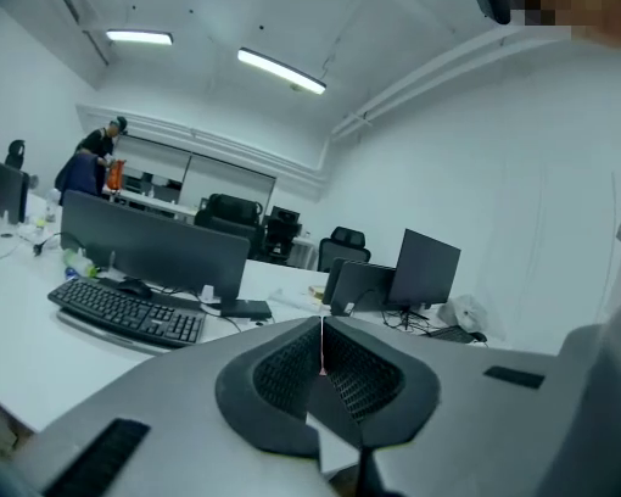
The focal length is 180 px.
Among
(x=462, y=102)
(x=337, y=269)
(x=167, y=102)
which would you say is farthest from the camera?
(x=167, y=102)

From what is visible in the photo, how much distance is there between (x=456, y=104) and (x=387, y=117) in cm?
119.5

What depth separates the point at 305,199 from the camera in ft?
12.341

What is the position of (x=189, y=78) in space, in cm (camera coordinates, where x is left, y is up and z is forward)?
(232.3, 305.1, 223.6)

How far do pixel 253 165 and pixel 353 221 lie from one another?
226.9cm

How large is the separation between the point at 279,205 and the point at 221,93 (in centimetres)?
246.6

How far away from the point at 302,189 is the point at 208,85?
9.056ft

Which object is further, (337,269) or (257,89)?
(257,89)

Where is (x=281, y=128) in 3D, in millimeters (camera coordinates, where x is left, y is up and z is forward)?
(574, 2271, 3057)

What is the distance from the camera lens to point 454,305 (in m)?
0.958

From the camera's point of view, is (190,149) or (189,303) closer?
(189,303)

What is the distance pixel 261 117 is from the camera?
2.882m

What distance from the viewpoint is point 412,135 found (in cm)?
174.9

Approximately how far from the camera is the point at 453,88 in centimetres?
119.0

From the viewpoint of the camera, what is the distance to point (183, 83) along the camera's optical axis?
2.234 metres

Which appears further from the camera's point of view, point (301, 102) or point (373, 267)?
point (301, 102)

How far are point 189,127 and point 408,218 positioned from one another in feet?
11.078

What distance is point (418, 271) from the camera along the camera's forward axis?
0.825 meters

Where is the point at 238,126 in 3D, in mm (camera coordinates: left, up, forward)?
(1355, 2192, 2812)

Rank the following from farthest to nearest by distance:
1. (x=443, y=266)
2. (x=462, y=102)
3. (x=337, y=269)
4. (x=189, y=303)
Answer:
(x=462, y=102)
(x=443, y=266)
(x=337, y=269)
(x=189, y=303)

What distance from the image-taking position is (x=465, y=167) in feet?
3.765

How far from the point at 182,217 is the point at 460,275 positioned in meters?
3.607

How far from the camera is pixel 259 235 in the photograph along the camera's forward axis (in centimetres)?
134.0
